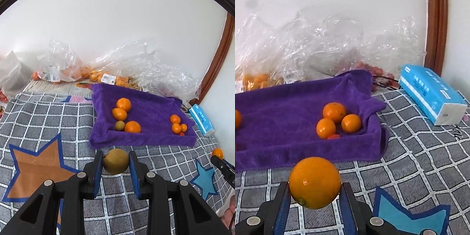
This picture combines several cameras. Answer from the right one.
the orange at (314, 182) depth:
9.8 centimetres
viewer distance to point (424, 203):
19.9 centimetres
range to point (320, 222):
17.7 centimetres
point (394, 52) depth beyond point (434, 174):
25.3 centimetres
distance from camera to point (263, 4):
39.8 centimetres
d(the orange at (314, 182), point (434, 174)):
20.5 centimetres
